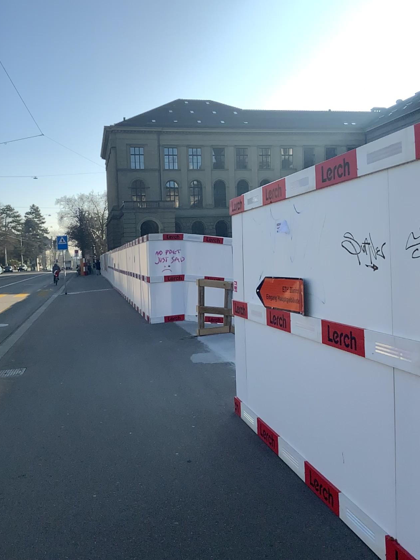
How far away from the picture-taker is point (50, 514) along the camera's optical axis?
328 centimetres

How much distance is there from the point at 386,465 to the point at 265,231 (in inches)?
90.7

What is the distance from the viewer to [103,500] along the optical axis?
136 inches

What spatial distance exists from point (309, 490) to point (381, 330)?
133cm

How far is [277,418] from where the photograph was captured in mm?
4251

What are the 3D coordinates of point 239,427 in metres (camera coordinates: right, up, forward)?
(0.26, -1.30, 4.73)

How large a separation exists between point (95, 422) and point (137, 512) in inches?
67.7

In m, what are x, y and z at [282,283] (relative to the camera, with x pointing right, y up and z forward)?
(0.53, -0.02, 3.89)

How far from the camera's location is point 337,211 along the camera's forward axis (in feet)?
10.0

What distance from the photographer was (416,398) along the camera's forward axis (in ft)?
7.79

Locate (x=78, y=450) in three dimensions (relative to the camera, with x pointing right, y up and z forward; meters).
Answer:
(-1.06, -1.36, 4.29)

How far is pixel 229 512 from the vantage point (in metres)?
3.22

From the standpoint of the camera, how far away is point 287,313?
3833 millimetres

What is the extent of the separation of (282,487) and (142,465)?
3.50 ft

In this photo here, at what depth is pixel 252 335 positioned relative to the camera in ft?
15.6

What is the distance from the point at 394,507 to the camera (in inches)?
101

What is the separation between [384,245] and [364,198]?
0.30 meters
